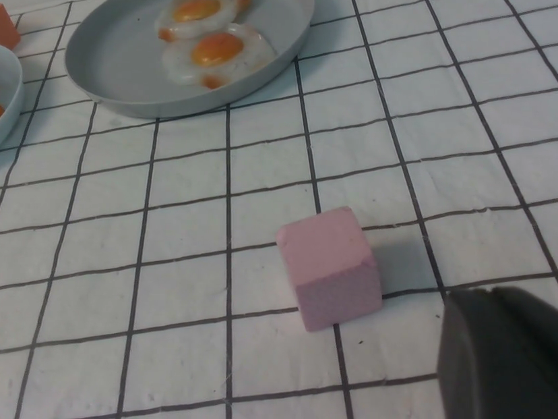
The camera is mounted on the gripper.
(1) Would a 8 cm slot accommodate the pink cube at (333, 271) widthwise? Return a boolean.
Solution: true
